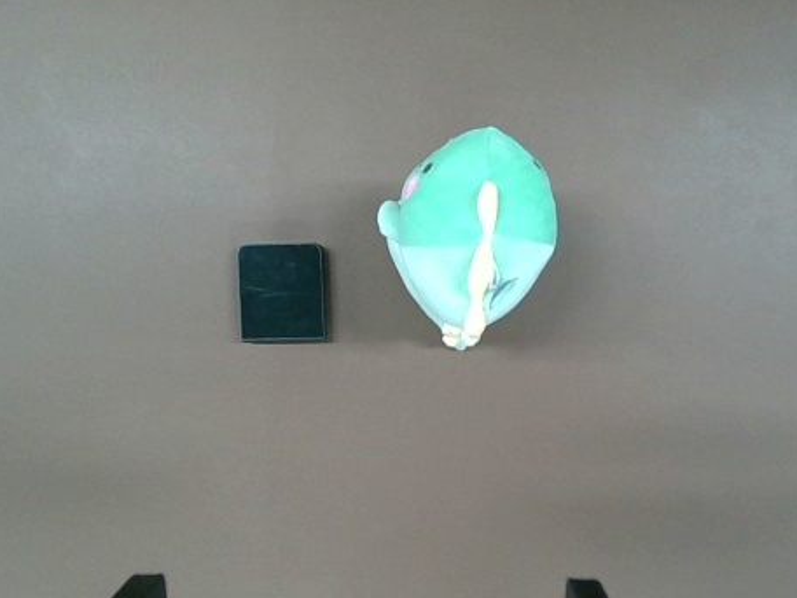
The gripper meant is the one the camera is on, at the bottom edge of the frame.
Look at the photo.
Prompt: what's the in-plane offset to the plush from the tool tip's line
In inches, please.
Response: right 1.8 inches, then up 4.0 inches

